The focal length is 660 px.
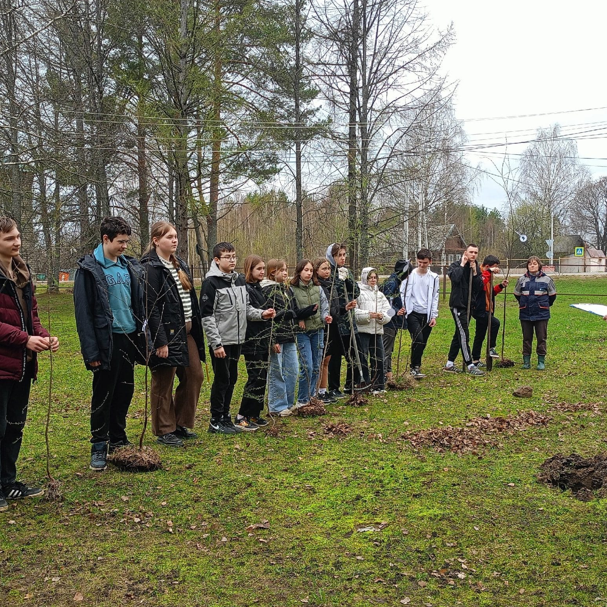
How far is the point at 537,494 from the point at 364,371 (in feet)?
13.3

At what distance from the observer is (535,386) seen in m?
9.29

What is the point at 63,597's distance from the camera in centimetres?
349

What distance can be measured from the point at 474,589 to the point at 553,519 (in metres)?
1.22

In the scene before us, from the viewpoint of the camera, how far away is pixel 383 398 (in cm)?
866

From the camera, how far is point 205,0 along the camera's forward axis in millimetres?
18104

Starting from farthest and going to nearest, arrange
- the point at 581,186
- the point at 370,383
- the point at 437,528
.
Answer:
the point at 581,186
the point at 370,383
the point at 437,528

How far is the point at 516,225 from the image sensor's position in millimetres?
43034

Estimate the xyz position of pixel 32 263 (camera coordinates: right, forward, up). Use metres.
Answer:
(-7.37, 18.07, 1.07)

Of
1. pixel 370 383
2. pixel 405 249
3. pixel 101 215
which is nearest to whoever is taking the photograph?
pixel 370 383

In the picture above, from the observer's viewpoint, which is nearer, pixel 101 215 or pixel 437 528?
pixel 437 528

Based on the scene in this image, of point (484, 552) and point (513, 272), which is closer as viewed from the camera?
point (484, 552)

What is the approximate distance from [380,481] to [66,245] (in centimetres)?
1664

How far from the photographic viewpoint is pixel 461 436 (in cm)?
654

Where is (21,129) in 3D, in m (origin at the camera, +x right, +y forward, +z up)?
(-5.01, 11.81, 3.09)

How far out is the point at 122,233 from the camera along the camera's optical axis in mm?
5502

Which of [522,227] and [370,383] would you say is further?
[522,227]

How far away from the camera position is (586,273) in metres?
46.4

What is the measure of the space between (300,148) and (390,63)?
377 centimetres

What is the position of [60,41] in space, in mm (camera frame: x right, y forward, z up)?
(-7450, 20445, 8029)

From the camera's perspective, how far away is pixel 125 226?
553 cm

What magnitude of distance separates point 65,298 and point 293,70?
501 inches

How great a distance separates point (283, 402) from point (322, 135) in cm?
1452
